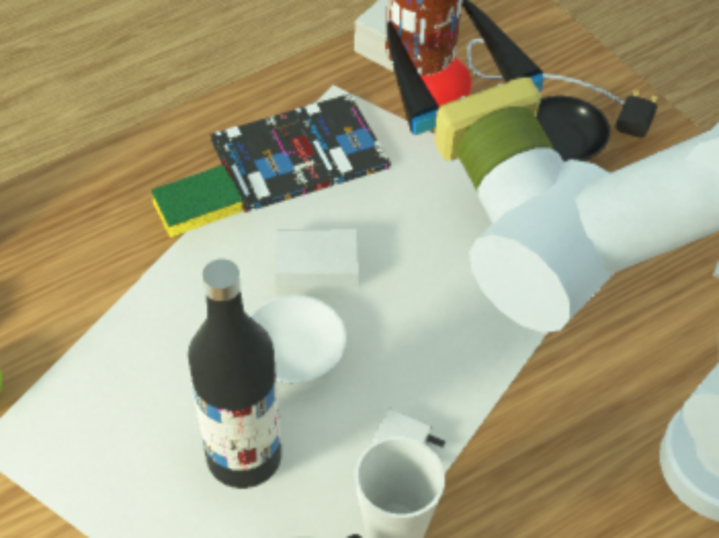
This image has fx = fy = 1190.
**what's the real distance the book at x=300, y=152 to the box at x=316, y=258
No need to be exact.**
0.2 m

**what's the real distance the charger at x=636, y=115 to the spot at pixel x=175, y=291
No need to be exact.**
0.6 m

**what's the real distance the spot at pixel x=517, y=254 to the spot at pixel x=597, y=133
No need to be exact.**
0.6 m

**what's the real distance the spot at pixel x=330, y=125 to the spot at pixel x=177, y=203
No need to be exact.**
0.2 m

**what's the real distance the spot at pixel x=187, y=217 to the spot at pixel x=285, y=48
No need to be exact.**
1.4 m

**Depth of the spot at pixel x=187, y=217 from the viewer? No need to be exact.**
1.3 m

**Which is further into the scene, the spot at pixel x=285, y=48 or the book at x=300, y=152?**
The spot at pixel x=285, y=48

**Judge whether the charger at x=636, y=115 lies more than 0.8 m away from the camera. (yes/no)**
Yes

